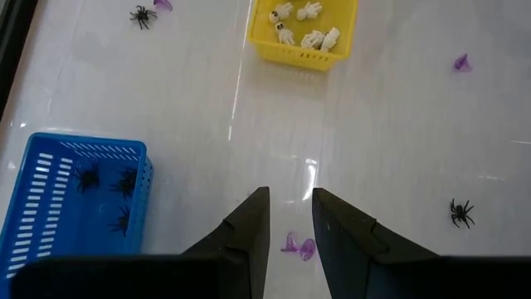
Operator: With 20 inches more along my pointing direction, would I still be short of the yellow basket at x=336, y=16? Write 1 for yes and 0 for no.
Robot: 0
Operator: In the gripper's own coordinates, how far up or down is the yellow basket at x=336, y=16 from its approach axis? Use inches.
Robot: Up: 4.0 inches
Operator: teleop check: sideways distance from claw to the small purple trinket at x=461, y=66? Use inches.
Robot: Right: 9.5 inches
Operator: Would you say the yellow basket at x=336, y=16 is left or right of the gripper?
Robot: Right
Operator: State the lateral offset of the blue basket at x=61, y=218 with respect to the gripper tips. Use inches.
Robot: Left: 9.2 inches
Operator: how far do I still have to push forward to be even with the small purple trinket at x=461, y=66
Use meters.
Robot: Around 0.268 meters
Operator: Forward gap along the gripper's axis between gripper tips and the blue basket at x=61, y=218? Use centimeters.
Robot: Around 14.7 centimeters
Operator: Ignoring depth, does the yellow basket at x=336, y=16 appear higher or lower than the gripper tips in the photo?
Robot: Higher
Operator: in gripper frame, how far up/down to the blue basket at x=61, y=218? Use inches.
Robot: Down: 4.3 inches
